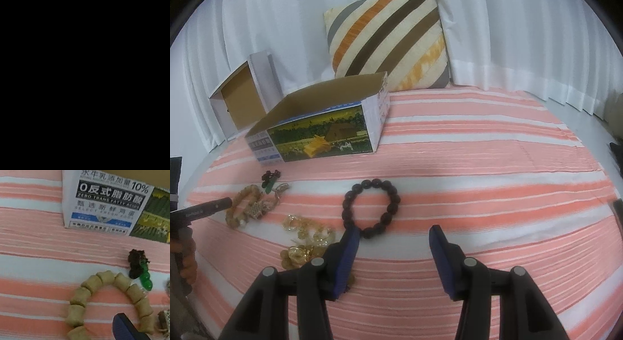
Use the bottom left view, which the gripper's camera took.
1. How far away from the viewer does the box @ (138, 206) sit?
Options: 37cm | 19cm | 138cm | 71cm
19cm
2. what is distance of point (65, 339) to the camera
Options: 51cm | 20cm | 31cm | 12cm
12cm
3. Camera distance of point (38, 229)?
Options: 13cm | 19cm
19cm
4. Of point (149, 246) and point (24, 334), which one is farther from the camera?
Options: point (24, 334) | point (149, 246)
point (149, 246)
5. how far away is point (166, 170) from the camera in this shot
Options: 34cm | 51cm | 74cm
34cm
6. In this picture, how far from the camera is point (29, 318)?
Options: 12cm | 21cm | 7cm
12cm
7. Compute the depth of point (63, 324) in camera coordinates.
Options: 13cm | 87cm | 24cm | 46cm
13cm
